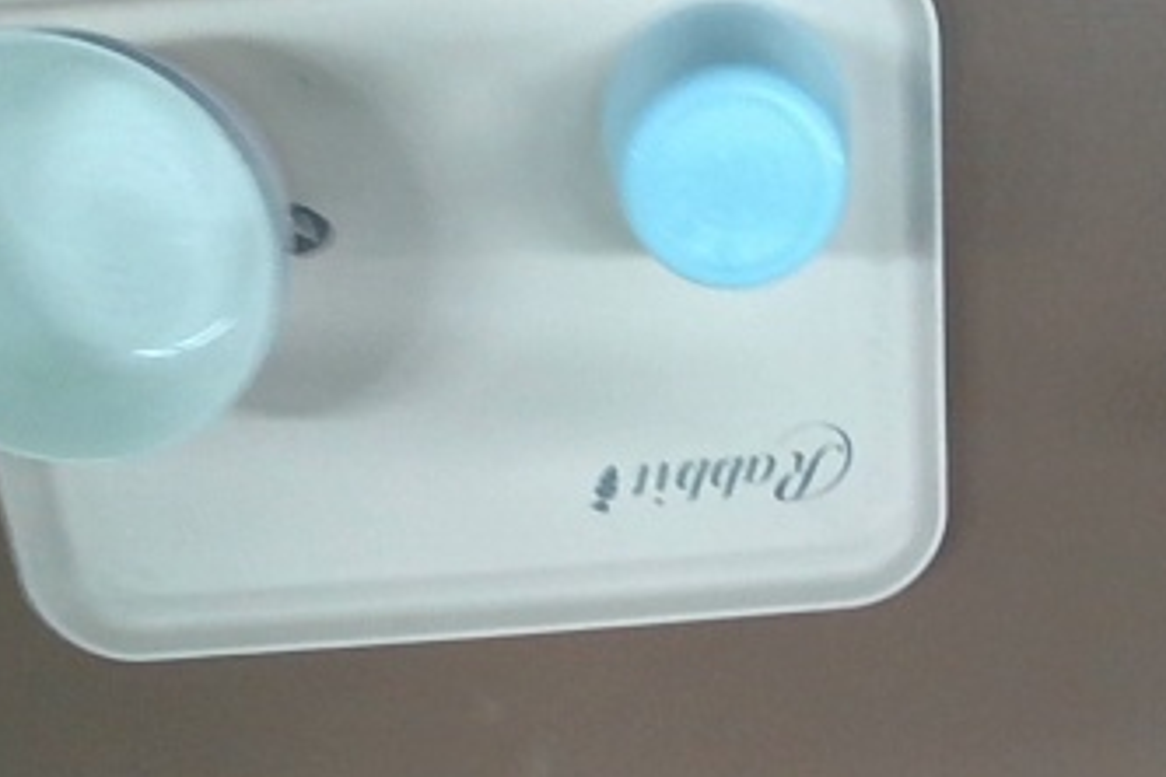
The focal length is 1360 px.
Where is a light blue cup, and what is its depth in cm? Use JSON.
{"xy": [730, 103], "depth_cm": 32.1}
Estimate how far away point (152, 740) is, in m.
0.48
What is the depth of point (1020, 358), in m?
0.44
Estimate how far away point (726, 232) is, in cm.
33.4
